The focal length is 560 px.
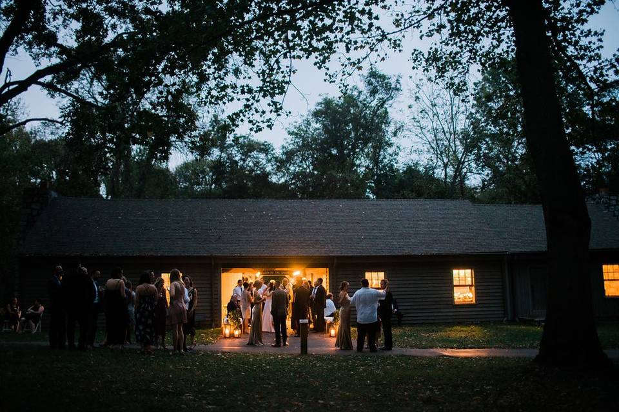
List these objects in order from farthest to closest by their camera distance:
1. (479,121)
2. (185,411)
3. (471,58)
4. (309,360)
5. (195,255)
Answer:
(479,121), (195,255), (471,58), (309,360), (185,411)

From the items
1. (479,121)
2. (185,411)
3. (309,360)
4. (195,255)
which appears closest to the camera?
(185,411)

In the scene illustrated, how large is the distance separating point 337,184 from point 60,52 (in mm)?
29514

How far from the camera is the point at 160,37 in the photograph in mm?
10844

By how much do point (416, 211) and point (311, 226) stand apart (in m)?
5.50

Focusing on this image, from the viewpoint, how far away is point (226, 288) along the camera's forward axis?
25000 millimetres

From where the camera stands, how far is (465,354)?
13312 mm

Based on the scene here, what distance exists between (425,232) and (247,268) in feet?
26.3

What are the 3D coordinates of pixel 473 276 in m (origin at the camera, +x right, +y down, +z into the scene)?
(6.99, 3.01, 23.94)

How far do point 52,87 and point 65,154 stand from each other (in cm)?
2519

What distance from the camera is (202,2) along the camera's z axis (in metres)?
11.1

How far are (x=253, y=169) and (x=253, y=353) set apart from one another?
34.7 m

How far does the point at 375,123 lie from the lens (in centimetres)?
4859

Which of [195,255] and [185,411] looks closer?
[185,411]

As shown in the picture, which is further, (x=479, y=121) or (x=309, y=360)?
(x=479, y=121)

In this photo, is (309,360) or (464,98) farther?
(464,98)

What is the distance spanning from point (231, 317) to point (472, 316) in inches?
426

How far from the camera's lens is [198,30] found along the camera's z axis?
11047mm

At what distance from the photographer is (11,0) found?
14820 mm

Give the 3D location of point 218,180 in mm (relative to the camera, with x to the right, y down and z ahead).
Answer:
(-7654, -2152, 47469)

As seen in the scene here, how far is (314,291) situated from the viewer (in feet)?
63.8

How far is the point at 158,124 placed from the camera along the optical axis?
11.1 m

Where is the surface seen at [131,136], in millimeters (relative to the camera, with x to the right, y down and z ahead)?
(-3394, -1332, 10695)
